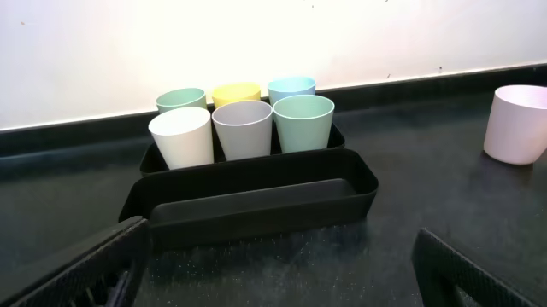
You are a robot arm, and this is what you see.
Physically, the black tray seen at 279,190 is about 26.5 centimetres in length.
